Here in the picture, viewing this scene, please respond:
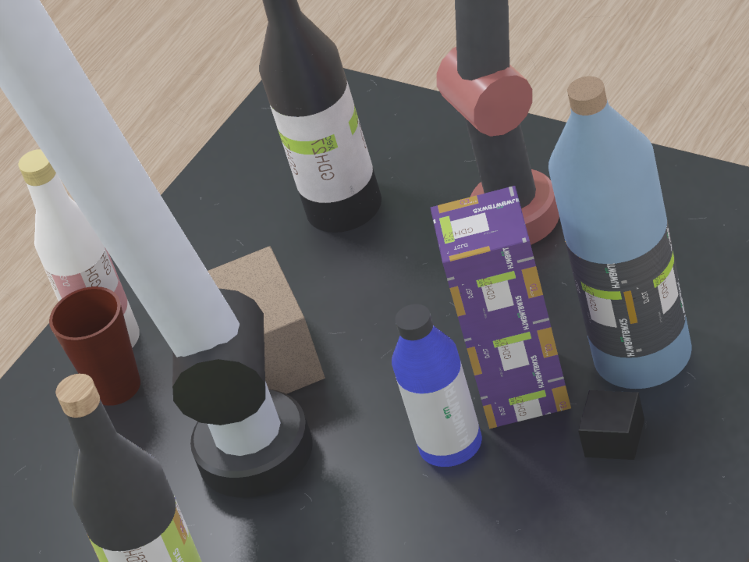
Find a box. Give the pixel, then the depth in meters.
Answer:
(280, 319), 2.279 meters

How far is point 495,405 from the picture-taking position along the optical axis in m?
2.22

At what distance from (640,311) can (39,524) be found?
570 millimetres

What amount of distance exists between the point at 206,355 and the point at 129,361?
0.730 feet

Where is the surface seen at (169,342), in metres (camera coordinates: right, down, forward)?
(-0.173, 0.052, 2.150)

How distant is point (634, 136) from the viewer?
82.07 inches

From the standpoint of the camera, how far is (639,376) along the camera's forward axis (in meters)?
2.22

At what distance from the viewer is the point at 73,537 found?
2.26m

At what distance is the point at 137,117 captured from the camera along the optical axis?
3706mm

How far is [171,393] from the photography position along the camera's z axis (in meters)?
2.36

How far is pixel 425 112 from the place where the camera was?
2567 millimetres

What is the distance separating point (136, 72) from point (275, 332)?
1572 mm

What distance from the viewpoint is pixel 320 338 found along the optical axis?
2369mm

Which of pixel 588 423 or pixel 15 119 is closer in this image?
pixel 588 423

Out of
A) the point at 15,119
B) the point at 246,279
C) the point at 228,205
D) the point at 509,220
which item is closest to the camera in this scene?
the point at 509,220

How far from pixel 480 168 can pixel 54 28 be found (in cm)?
54.6

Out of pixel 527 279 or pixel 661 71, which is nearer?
pixel 527 279

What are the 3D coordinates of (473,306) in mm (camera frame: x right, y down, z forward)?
(83, 21, 2138)
